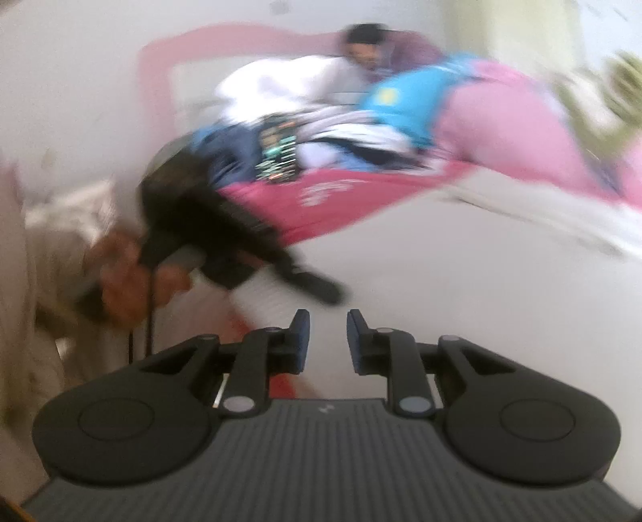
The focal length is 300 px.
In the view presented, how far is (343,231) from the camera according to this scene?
0.334 meters

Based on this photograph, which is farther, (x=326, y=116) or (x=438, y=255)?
(x=326, y=116)

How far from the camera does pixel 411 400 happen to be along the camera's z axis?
5.8cm

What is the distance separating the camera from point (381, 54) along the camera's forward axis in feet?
3.632

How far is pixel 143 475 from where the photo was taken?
3.2 cm

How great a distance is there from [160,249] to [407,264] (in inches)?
8.24

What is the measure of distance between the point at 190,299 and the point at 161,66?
1.087m

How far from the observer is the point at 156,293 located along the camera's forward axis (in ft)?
0.693

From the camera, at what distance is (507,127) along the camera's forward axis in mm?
554

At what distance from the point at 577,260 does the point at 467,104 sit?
54.4 cm

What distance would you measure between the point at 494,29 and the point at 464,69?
1863 mm

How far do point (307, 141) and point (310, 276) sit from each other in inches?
20.49

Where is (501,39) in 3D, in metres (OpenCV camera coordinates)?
(1.351, -1.633, 1.589)

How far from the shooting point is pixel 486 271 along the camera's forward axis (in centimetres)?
23.8

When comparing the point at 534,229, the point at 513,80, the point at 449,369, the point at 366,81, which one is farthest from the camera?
the point at 366,81

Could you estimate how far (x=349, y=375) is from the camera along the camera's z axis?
152 mm

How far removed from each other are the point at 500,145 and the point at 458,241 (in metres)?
0.451

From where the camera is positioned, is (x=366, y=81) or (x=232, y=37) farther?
(x=366, y=81)

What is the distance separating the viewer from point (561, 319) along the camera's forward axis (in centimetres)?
16.9

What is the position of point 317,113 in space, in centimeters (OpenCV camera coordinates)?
(-2.2, -33.6, 68.7)

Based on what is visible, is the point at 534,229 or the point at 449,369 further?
the point at 534,229

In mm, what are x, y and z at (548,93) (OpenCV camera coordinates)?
(537, -380, 503)

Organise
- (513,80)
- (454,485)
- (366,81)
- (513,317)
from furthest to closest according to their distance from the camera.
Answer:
(366,81) → (513,80) → (513,317) → (454,485)
